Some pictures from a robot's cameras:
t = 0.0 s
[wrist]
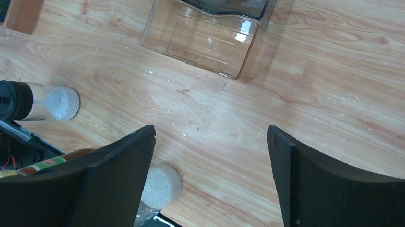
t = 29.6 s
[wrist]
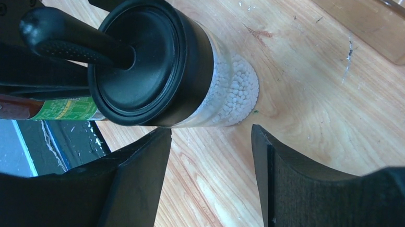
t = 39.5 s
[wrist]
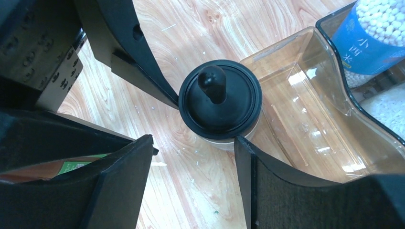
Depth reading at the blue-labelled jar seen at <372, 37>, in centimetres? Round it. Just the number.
15

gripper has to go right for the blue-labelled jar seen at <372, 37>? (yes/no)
yes

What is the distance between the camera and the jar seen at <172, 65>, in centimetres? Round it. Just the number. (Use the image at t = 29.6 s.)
9

